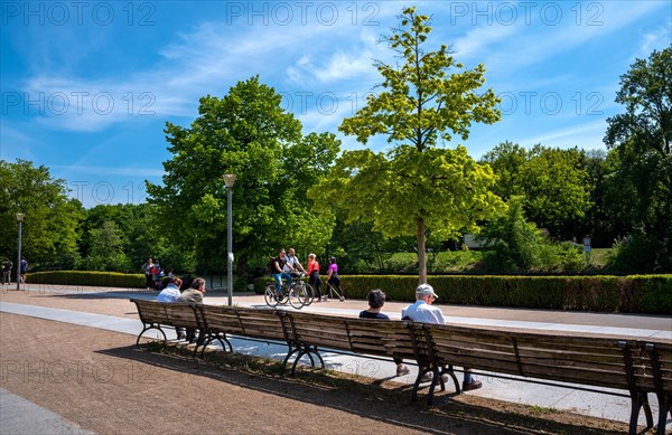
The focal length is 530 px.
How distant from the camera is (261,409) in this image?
19.5 feet

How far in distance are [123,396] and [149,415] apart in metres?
1.01

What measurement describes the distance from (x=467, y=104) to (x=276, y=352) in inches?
248

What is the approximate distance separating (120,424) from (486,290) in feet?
48.1

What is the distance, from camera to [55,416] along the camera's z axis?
5.75m

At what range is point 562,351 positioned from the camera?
525cm

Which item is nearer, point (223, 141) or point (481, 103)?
point (481, 103)

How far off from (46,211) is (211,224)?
30.6m

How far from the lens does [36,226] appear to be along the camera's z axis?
48.1 metres

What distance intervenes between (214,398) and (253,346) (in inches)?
150

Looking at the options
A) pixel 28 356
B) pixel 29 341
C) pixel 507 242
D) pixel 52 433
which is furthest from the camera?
pixel 507 242

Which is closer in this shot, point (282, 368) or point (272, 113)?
point (282, 368)

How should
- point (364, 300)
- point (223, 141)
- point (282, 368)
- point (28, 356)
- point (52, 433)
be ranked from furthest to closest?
point (223, 141) → point (364, 300) → point (28, 356) → point (282, 368) → point (52, 433)

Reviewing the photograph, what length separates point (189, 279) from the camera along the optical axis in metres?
24.3

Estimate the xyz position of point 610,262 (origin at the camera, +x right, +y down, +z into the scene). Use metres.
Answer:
(17.44, 2.84, 33.72)

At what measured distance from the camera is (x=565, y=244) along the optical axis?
39344 mm

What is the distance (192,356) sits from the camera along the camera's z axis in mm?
9328

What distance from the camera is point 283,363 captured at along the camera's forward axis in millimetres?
7648

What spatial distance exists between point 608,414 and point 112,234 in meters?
60.2

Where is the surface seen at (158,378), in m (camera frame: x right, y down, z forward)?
(-2.54, 2.31, 7.62)

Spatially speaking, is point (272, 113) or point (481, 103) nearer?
point (481, 103)

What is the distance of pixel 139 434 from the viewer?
5.16 metres

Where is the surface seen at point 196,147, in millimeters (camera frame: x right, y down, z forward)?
(-7053, -3569, 26891)
